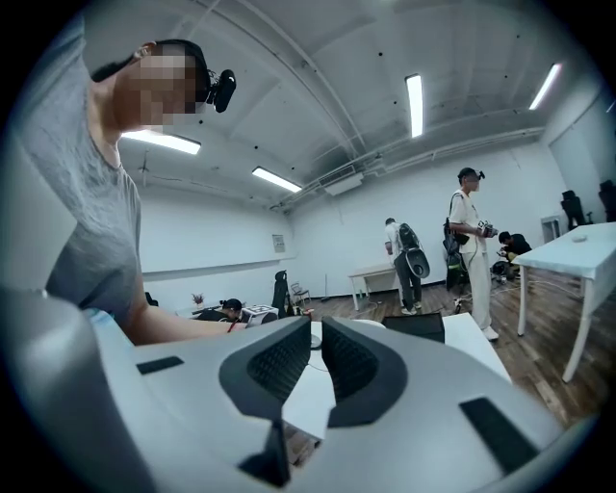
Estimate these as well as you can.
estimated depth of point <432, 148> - 2.4 meters
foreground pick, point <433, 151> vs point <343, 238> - point <433, 151>
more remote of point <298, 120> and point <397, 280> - point <397, 280>
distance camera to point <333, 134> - 2.3 meters
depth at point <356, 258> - 3.8 meters
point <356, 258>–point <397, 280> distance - 1.2 meters
